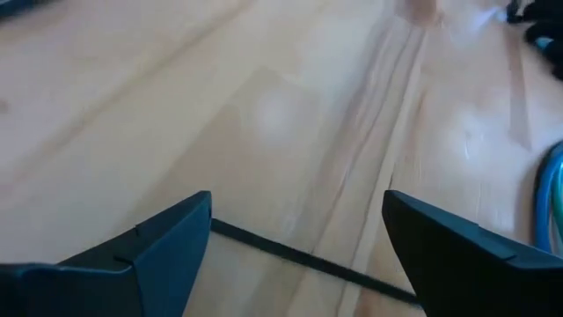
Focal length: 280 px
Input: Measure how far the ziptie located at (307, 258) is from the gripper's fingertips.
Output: 2.5 centimetres
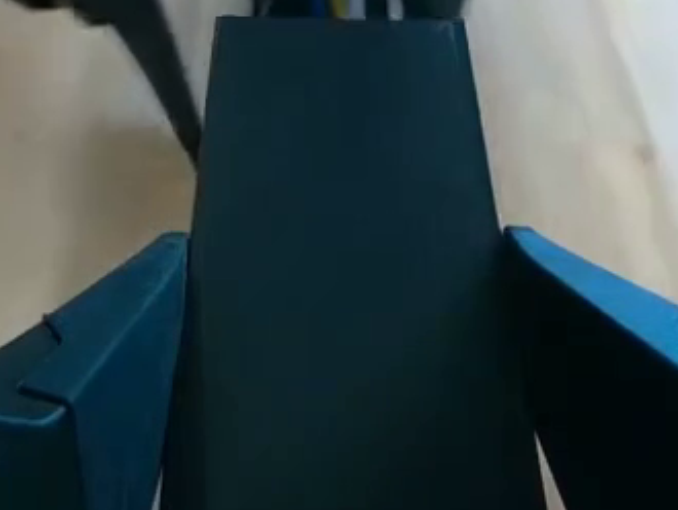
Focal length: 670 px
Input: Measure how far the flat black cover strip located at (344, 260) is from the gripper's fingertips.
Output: 1.4 centimetres
